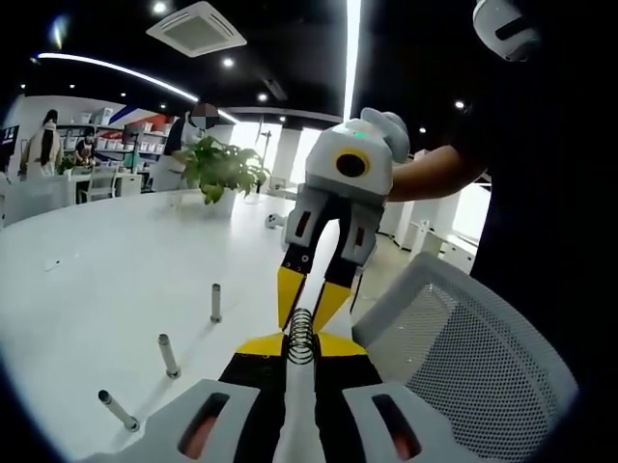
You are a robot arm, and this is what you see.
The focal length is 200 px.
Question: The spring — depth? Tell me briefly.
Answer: Maybe 0.131 m.

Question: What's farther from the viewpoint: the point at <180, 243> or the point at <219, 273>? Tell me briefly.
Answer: The point at <180, 243> is farther.

